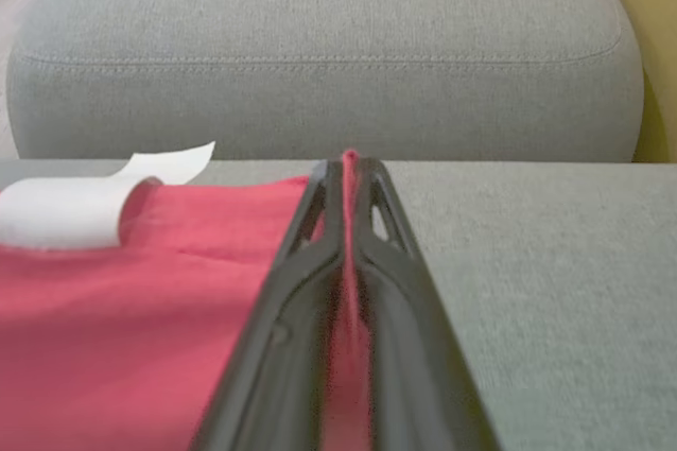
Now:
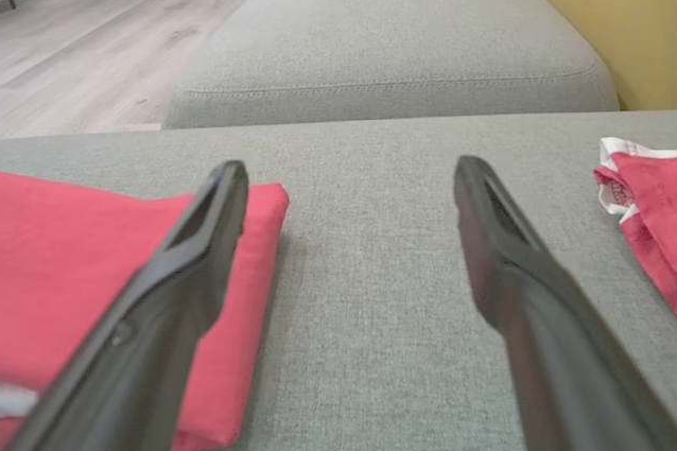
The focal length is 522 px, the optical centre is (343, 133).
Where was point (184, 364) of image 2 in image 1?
on the gripper
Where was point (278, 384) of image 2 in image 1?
out of view
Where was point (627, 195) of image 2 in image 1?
out of view
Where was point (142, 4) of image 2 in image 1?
out of view
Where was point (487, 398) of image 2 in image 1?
out of view
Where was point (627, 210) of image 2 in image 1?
out of view
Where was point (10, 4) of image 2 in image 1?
out of view
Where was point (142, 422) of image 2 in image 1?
on the gripper
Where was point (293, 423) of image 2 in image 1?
out of view
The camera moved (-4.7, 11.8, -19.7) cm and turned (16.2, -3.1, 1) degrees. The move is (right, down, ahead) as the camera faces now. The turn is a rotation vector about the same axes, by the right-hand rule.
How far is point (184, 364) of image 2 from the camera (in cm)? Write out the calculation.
In image 1: it moves with the camera, so can't triangulate
Depth ≈ 7.4 cm
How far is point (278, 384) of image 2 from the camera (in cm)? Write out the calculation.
In image 1: out of view, so can't triangulate
Depth ≈ 20.5 cm
